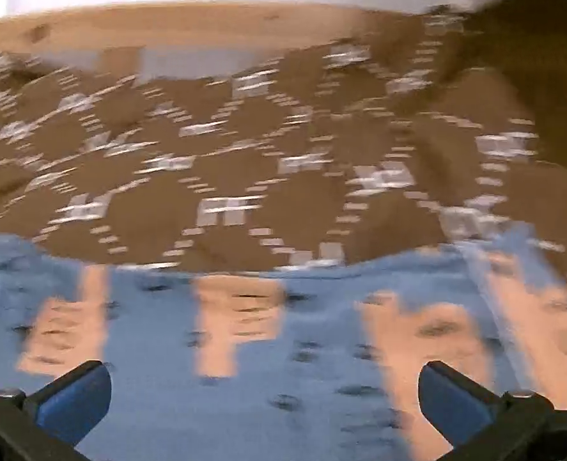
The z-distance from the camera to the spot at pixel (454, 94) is 31.1 centimeters.
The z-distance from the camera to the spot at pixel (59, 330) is 23.1 centimeters.
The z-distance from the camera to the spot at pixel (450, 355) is 18.3 centimeters.
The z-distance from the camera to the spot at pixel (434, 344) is 19.1 centimeters.
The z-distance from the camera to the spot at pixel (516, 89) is 32.8 centimeters.
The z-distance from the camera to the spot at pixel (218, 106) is 44.7 centimeters.
